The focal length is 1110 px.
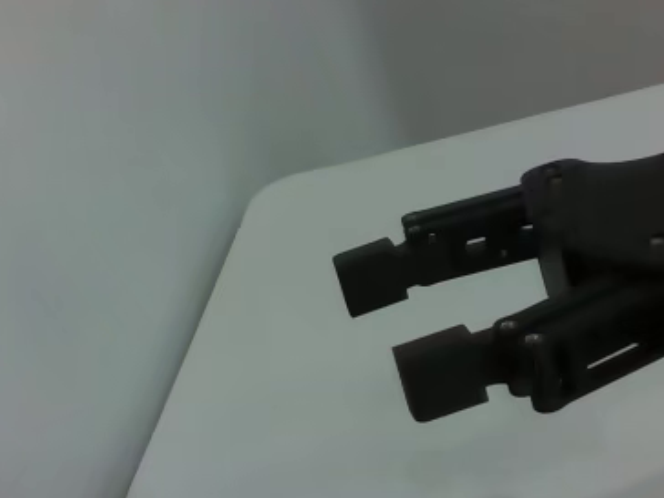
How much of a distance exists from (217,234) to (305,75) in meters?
0.183

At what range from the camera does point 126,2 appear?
1.966ft

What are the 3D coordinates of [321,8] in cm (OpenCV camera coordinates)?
(-0.8, -17.5, 82.6)

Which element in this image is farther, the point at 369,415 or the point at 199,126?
the point at 199,126

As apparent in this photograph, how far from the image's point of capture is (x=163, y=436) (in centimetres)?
52.4

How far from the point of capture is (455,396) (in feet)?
0.841

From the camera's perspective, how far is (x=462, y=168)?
1.988ft

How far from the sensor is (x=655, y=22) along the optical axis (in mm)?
825

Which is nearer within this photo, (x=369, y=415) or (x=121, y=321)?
(x=369, y=415)

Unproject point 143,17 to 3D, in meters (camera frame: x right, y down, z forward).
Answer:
(-0.103, -0.127, 0.613)

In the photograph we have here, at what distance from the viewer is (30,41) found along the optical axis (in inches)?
20.57

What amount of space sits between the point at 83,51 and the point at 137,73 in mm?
47

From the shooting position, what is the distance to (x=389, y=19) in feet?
2.790

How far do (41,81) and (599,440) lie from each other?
0.301 metres

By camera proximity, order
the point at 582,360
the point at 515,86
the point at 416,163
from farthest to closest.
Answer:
the point at 515,86 > the point at 416,163 > the point at 582,360

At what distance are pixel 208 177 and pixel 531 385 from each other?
0.426 m

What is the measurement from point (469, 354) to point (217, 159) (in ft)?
1.411

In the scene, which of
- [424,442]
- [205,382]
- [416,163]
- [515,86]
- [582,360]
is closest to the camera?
[582,360]

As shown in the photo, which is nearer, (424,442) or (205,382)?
(424,442)

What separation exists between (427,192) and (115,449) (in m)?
0.214

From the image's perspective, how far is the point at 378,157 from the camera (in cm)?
66.0

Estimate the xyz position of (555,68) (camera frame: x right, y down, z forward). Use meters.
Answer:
(0.165, -0.134, 0.856)

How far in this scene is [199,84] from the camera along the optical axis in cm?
65.8
